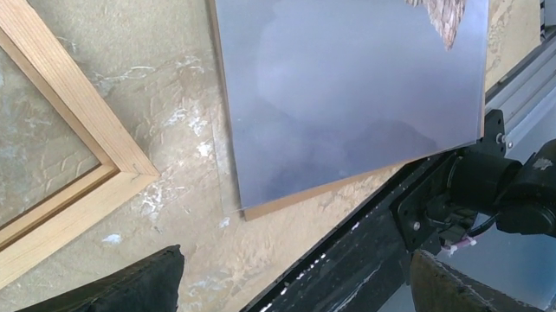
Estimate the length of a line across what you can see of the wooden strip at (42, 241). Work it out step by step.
True size ≈ 1.4 cm
Opposite edges: (34, 230), (51, 253)
Size in the image = √((51 − 34)² + (253 − 230)²) = 29 px
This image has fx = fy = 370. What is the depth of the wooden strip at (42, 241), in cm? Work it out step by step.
Depth = focal length × true size / size in the image = 370 × 1.4 / 29 = 17.9 cm
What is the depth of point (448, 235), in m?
0.444
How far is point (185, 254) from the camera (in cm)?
24.8
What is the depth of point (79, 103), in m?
0.173
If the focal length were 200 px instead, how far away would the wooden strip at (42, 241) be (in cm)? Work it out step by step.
Depth = focal length × true size / size in the image = 200 × 1.4 / 29 = 9.7 cm
